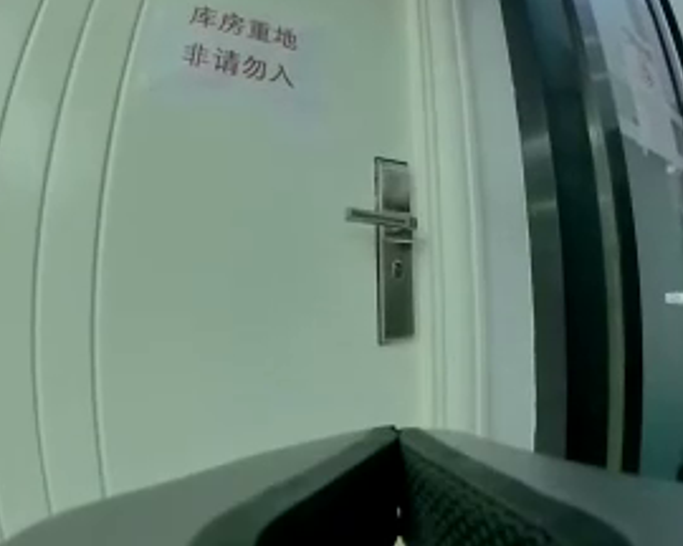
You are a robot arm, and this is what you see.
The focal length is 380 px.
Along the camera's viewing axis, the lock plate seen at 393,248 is 26.9in out.
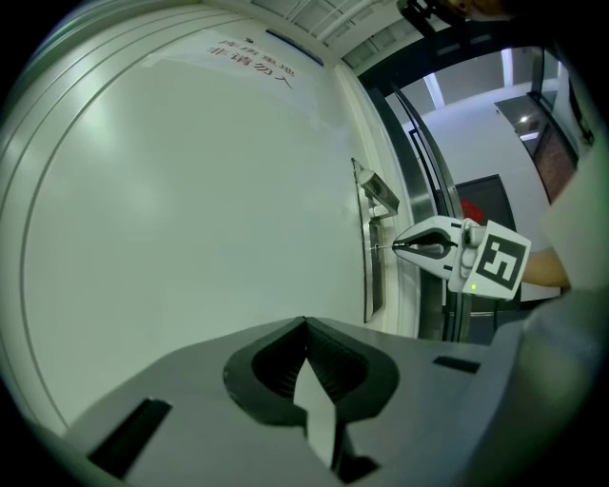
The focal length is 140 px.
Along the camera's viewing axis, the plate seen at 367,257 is 9.7in out.
